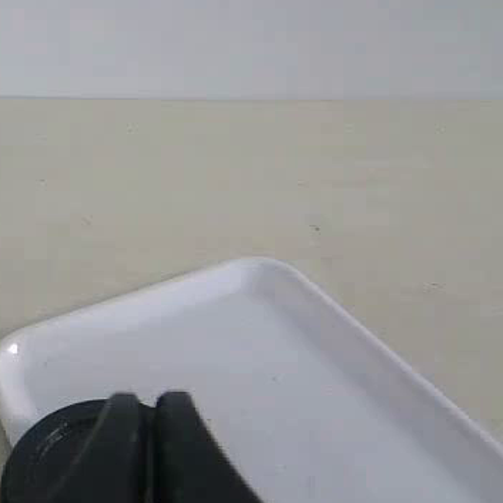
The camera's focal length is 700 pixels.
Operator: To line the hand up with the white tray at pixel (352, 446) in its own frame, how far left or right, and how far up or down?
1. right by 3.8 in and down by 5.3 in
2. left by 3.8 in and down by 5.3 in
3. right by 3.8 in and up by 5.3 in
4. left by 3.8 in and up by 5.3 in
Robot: 1
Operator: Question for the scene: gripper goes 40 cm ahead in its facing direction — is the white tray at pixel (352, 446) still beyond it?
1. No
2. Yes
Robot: 1
